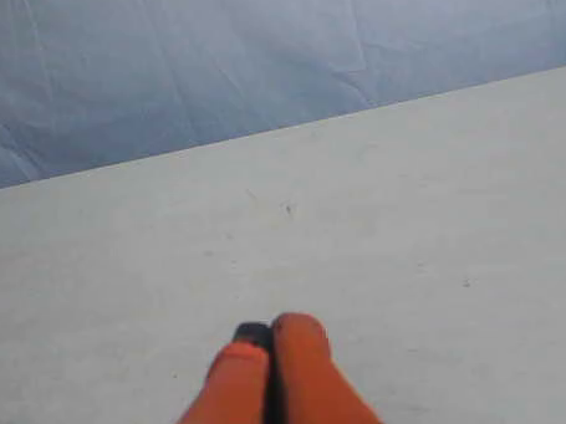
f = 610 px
In the depth comparison of the point at (535, 143) and the point at (238, 182), the closer one is the point at (535, 143).
In this image, the depth of the point at (496, 332) is roughly 36.7 cm.
Weighing the point at (250, 113) against the point at (463, 106) for camera distance, the nearer is the point at (463, 106).
Measured from the camera, the point at (447, 321) is 38.3 cm away.
